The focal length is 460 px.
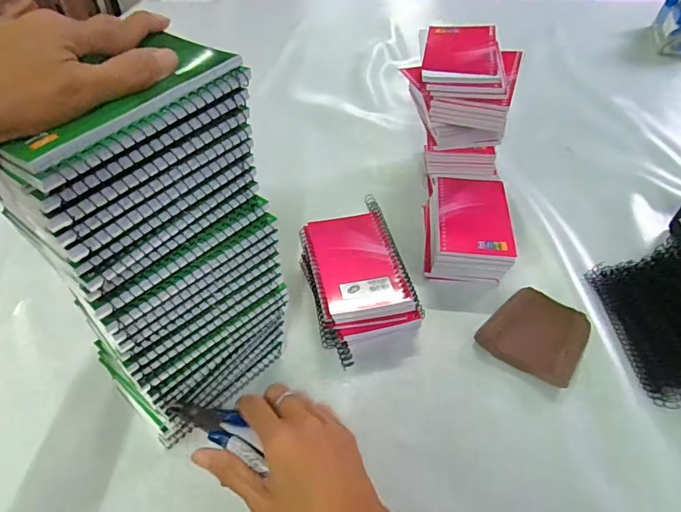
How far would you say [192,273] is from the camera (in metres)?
0.29

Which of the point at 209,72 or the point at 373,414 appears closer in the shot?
the point at 209,72

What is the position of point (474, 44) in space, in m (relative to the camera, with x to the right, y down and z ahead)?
(0.158, -0.248, 0.540)

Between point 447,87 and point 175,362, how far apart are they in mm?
380

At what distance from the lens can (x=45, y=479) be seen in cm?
37.8

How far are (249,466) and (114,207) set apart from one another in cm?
18.8

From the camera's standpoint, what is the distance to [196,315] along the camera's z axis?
1.048 feet

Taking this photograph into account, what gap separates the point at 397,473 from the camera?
0.38 metres

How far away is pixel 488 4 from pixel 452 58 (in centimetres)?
65.6

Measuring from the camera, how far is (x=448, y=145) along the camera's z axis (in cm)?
55.1

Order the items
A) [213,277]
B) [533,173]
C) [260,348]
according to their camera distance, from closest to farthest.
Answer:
[213,277]
[260,348]
[533,173]

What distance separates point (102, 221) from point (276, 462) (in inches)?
6.87

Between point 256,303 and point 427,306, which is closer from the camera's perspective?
point 256,303

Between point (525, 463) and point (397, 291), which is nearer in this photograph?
point (525, 463)

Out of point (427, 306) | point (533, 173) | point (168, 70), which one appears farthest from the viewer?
point (533, 173)

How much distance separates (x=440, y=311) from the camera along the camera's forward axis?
500mm

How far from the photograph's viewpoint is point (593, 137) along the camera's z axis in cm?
73.2

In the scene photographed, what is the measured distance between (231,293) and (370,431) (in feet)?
0.59

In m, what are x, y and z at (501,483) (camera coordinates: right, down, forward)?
(0.132, 0.185, 0.376)

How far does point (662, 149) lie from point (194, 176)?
2.449ft

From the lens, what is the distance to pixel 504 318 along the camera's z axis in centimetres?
47.0

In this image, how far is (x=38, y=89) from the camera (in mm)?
203

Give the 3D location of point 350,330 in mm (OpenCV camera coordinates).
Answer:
(9, 71, 441)
